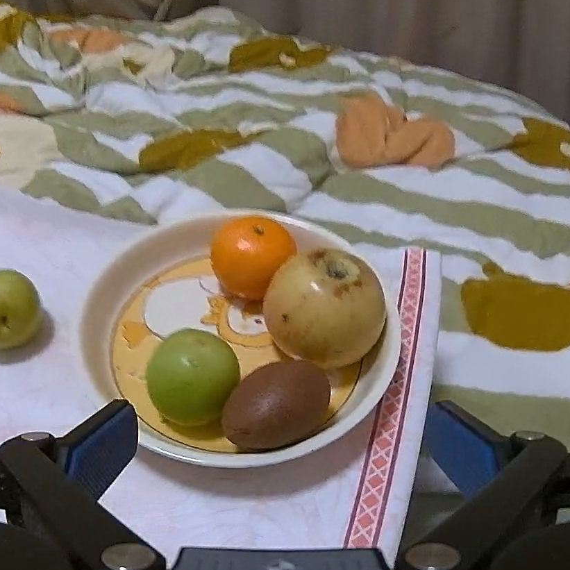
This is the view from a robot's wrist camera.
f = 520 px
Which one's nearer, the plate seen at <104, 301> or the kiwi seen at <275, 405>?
the kiwi
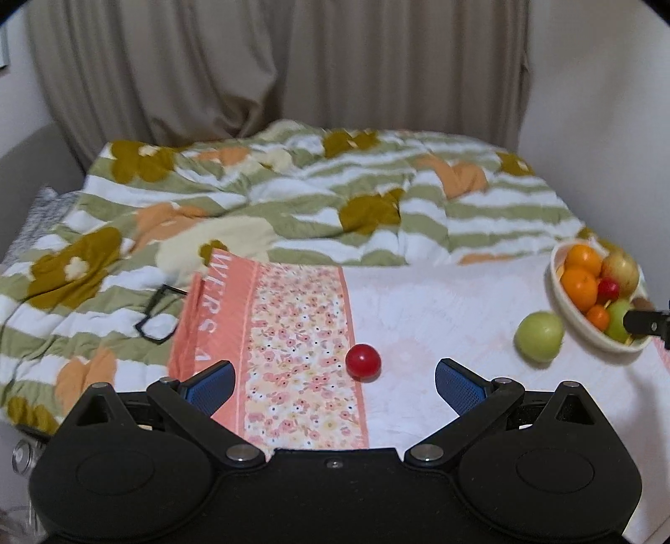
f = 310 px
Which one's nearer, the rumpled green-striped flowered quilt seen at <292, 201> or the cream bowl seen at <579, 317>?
the cream bowl
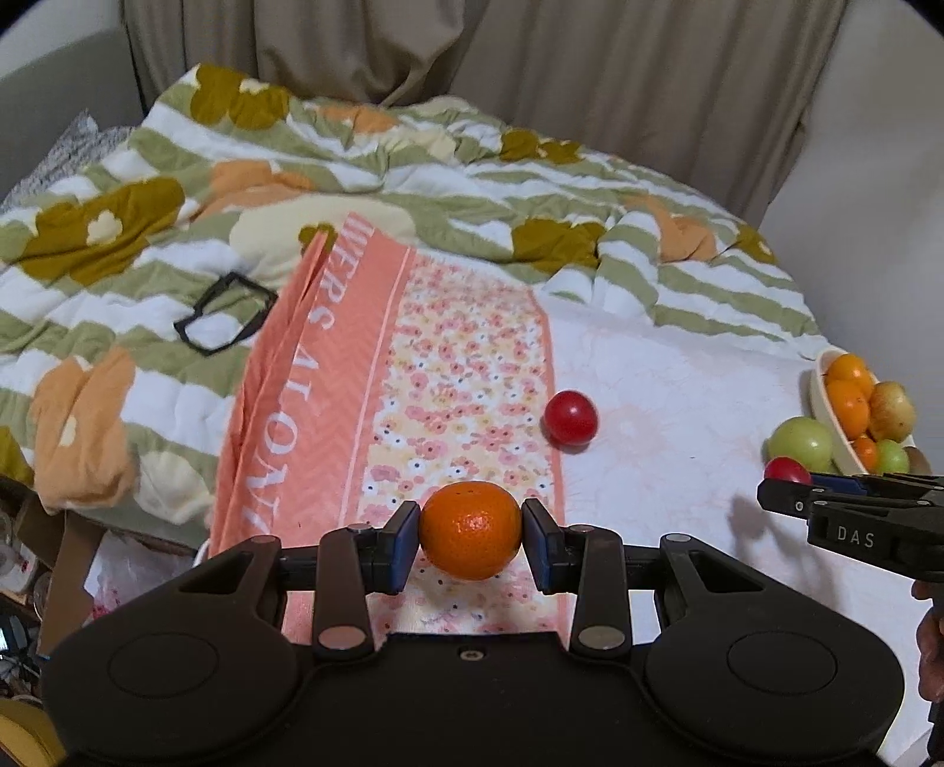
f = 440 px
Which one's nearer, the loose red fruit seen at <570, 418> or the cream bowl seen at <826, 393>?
the loose red fruit
